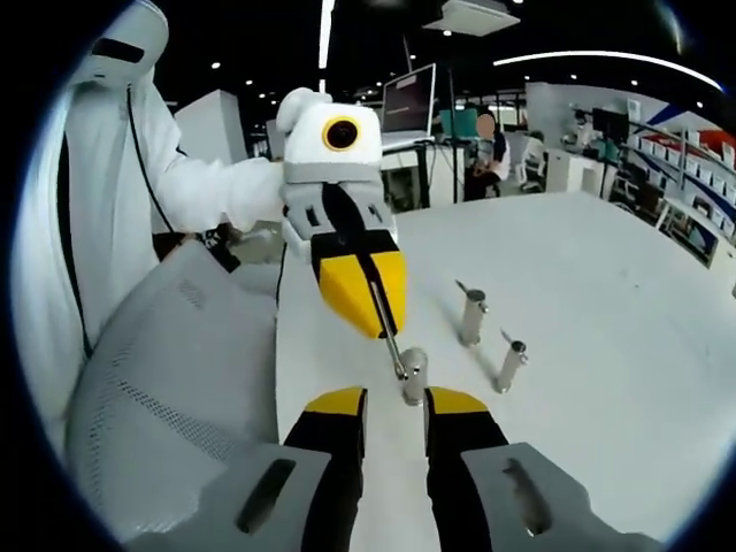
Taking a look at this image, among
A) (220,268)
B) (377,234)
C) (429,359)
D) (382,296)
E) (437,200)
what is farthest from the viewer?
(437,200)

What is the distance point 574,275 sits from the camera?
0.318 m

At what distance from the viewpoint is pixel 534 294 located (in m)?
0.297

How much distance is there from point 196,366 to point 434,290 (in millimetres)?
311

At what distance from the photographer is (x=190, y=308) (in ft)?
0.675

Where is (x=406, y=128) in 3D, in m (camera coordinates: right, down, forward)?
(0.075, -0.495, 0.678)

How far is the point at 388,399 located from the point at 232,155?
14.924 feet

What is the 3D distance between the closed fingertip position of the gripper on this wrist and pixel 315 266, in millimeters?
82

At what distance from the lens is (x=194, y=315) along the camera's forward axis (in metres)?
0.209

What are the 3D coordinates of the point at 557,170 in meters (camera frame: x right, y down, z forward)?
(2.245, -1.429, 2.332)

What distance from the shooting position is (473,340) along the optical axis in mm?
243

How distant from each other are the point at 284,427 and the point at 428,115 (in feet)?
2.434

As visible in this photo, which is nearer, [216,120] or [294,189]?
[294,189]

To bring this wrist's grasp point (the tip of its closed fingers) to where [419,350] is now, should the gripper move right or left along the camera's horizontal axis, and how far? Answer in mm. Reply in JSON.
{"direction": "right", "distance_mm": 23}

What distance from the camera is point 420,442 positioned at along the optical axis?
171mm

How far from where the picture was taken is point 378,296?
0.409 feet

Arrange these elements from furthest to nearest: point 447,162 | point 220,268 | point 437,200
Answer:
1. point 437,200
2. point 447,162
3. point 220,268

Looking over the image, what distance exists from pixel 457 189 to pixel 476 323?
6.185 feet

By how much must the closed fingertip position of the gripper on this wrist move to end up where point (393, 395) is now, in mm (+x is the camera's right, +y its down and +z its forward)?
(6, 45, 87)

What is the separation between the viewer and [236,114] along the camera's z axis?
3236 mm

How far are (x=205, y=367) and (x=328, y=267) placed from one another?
194mm

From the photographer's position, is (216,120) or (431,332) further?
(216,120)

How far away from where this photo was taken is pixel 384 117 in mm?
800

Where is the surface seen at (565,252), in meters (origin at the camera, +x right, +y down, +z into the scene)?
(0.351, -0.056, 0.376)

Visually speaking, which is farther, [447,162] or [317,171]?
[447,162]

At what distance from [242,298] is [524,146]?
3.059m

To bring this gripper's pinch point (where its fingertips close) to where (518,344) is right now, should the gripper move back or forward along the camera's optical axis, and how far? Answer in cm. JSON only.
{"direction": "forward", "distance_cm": 4.1}
